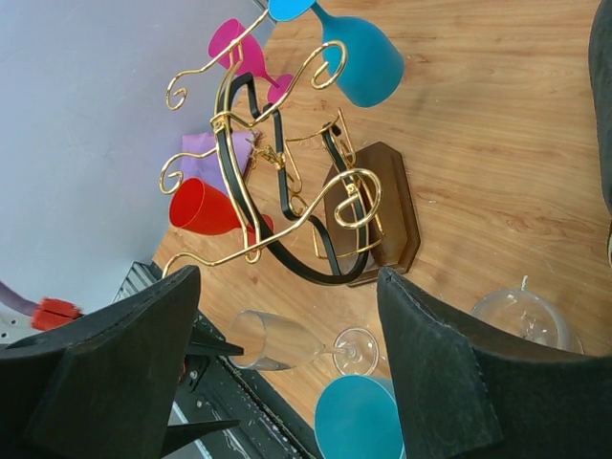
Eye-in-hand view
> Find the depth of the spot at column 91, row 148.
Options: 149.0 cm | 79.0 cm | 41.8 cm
79.0 cm
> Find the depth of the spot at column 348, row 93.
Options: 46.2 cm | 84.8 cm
46.2 cm
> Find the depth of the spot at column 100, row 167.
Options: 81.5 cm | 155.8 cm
81.5 cm
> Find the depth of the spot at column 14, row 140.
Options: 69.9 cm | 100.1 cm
69.9 cm
